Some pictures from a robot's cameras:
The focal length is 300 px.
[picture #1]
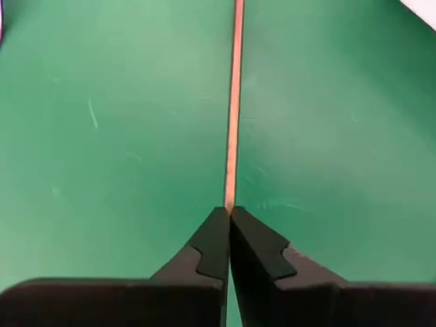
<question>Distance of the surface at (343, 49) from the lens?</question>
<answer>14.4 cm</answer>
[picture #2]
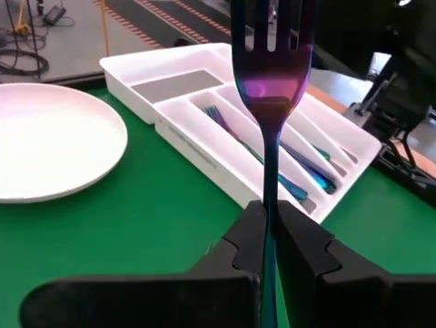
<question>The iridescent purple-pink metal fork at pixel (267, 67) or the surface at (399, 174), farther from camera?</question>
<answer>the surface at (399, 174)</answer>
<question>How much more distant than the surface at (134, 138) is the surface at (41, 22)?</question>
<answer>197.8 cm</answer>
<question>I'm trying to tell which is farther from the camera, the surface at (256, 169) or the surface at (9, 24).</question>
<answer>the surface at (9, 24)</answer>
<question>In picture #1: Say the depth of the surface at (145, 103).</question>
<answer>15.1 cm</answer>
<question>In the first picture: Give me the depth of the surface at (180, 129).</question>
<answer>15.1 cm</answer>
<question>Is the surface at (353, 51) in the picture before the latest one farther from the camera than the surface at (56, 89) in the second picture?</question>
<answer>no</answer>
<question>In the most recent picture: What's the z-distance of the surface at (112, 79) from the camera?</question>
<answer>43.4 cm</answer>
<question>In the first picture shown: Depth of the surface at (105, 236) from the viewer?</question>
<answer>15.5 cm</answer>
